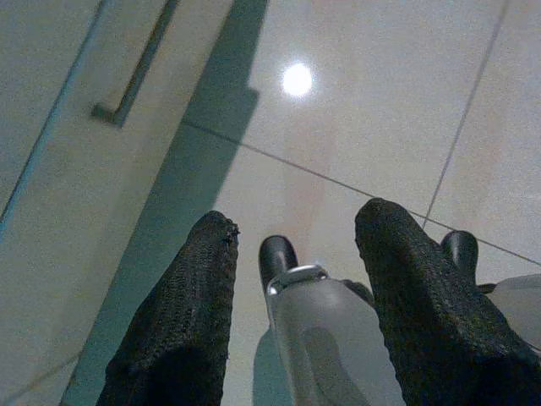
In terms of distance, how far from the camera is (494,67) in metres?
0.642

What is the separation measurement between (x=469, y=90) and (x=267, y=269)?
1.659 feet

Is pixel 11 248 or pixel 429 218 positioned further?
pixel 429 218

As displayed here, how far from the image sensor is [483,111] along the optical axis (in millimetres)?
639

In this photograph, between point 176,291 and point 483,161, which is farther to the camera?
point 483,161

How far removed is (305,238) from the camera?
0.637 metres

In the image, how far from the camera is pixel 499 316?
0.062 meters

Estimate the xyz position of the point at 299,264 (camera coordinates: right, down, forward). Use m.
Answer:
(0.050, 0.111, 0.636)

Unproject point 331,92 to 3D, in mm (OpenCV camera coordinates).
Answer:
(111, -209, 642)

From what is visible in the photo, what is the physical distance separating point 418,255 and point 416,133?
0.633m

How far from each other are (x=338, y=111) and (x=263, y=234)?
0.887 ft

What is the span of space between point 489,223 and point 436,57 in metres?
0.328

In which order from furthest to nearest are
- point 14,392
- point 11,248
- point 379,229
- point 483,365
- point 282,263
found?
point 282,263
point 14,392
point 11,248
point 379,229
point 483,365

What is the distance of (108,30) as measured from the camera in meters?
0.279

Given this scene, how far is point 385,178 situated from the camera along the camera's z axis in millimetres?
638

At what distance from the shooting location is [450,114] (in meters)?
0.641

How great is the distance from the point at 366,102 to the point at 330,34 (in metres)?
0.147

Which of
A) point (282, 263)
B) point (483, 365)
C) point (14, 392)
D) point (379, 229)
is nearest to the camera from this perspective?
point (483, 365)

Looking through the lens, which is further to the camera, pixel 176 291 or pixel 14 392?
pixel 14 392

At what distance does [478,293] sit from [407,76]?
0.667m

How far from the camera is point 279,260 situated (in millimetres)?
607

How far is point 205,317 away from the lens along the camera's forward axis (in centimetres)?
6.4

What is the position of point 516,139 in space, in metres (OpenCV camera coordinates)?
(0.454, -0.120, 0.633)
